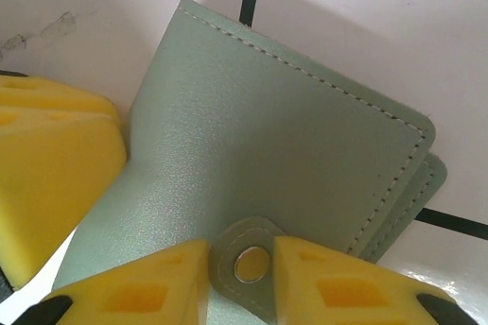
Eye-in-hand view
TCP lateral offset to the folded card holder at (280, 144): 1 cm to the right
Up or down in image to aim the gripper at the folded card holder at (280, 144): Up
